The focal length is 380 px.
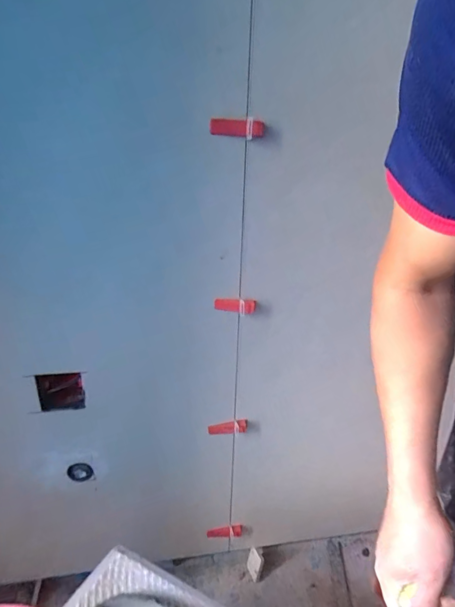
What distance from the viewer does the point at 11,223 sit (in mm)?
571

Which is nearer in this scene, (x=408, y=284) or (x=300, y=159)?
(x=408, y=284)

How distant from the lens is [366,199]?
65.4cm

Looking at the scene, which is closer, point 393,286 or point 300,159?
point 393,286

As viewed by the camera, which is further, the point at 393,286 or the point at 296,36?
the point at 296,36

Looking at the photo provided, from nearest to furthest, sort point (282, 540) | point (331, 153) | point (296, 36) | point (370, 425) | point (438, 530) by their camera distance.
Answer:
point (438, 530), point (296, 36), point (331, 153), point (370, 425), point (282, 540)

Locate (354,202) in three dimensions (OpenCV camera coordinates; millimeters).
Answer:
(220, -174, 651)

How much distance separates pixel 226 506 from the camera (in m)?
0.81

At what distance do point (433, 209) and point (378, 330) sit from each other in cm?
15.3

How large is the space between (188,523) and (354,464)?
0.37 meters

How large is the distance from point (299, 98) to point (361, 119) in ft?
0.40

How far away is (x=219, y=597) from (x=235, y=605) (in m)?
0.04

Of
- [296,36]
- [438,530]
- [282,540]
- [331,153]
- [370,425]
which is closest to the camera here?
[438,530]

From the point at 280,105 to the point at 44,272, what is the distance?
0.46 m

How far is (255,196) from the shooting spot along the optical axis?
58.9 centimetres

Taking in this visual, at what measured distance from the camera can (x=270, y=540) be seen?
86.5 cm

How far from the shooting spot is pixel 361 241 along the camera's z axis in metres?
0.67

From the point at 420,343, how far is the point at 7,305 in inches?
25.46

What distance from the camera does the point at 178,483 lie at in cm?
77.6

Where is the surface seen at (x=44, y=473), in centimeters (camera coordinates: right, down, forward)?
(-33.2, 30.9, 69.7)

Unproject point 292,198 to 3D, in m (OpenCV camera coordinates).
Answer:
(0.107, -0.170, 0.616)

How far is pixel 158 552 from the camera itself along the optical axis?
0.83 metres

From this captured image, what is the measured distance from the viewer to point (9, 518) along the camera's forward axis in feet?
2.54
